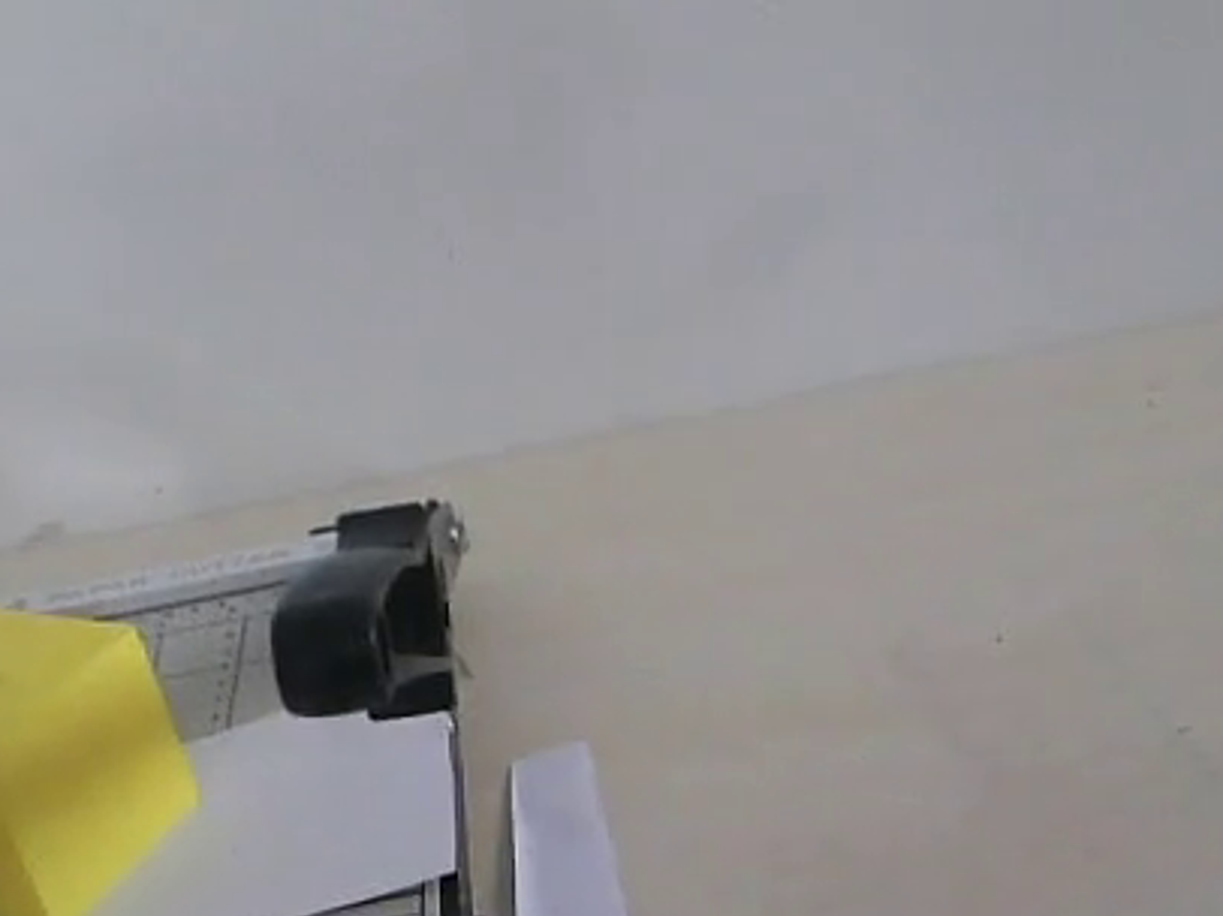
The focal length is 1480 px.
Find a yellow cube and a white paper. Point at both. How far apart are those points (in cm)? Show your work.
Yellow cube: pixel (16, 769), depth: about 36.8 cm
White paper: pixel (570, 905), depth: about 41.6 cm
Difference in the image plane: about 14.5 cm
Depth difference = 41.6 - 36.8 = 4.8 cm
Distance = sqrt(difference in the image plane^2 + depth difference^2) = sqrt(14.5^2 + 4.8^2) = 15.3 cm
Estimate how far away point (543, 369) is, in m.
0.661
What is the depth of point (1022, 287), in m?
0.650
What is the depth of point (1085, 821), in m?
0.405
